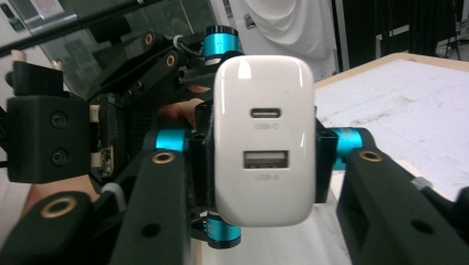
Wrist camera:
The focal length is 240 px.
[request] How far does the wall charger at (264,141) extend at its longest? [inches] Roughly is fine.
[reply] 2 inches
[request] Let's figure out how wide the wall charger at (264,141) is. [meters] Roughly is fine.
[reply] 0.03 meters
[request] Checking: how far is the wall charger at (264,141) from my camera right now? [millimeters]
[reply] 79 millimeters
